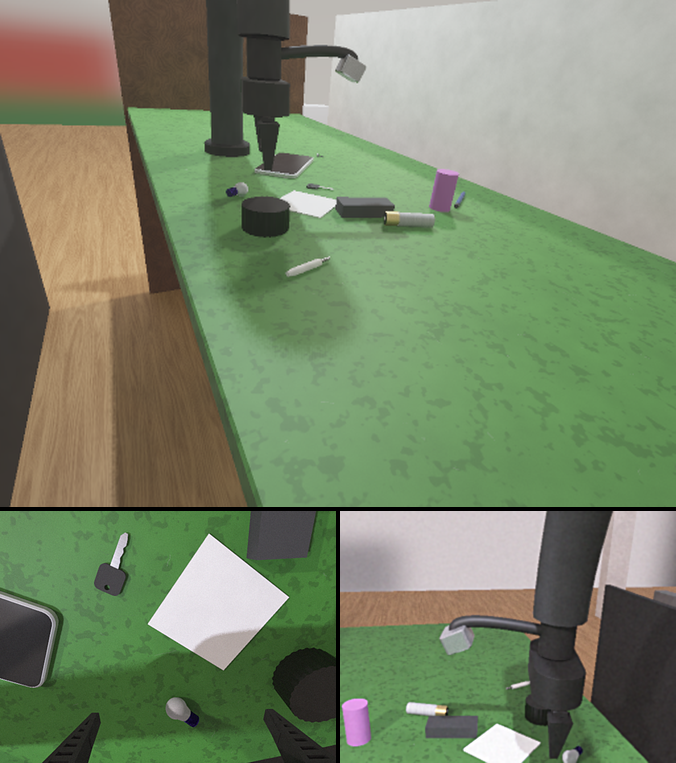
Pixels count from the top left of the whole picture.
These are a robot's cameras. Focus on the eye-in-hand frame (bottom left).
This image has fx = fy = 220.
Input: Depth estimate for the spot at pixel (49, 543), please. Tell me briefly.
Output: The depth of the spot at pixel (49, 543) is 15.0 centimeters.
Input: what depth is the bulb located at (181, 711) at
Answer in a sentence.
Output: In this image, the depth of the bulb located at (181, 711) is roughly 19.0 centimeters.
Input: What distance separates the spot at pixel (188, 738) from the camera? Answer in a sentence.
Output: The spot at pixel (188, 738) appears at a camera distance of 22.8 centimeters.
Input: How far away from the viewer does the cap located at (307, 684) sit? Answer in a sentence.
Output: The distance between the camera and the cap located at (307, 684) comes out to 16.7 centimeters.
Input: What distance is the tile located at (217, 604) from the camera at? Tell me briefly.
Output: The tile located at (217, 604) sits 16.8 centimeters from the camera.
